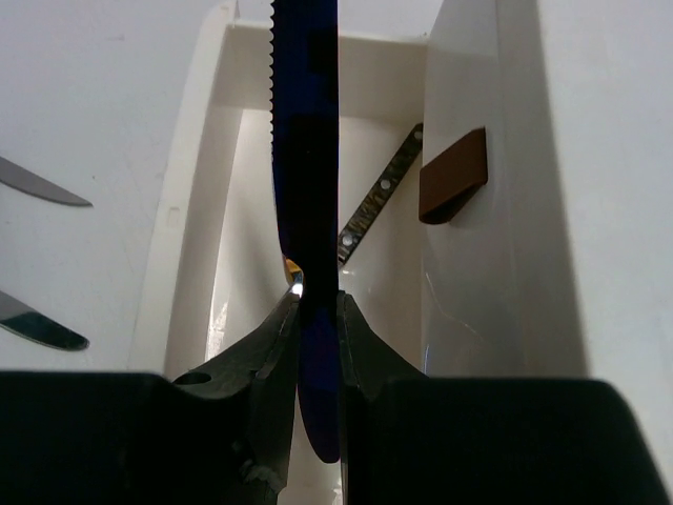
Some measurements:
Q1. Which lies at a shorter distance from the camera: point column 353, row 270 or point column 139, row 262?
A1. point column 353, row 270

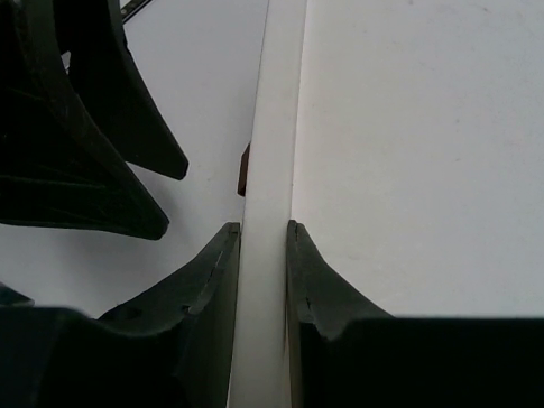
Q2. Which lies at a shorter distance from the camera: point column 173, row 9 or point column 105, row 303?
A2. point column 105, row 303

